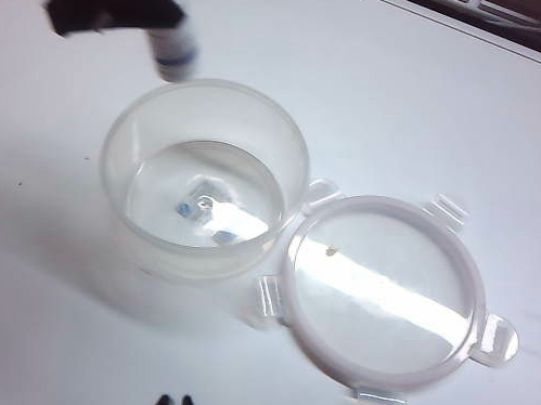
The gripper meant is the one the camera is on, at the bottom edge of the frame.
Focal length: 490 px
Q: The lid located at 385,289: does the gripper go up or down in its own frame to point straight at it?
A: Down
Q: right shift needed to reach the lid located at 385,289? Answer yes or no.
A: Yes
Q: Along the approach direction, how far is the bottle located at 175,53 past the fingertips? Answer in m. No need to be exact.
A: 0.25 m
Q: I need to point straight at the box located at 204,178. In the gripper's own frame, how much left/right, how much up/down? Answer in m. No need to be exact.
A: 0.01 m to the left, 0.13 m down
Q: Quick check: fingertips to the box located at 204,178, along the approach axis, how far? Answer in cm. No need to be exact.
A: 33 cm
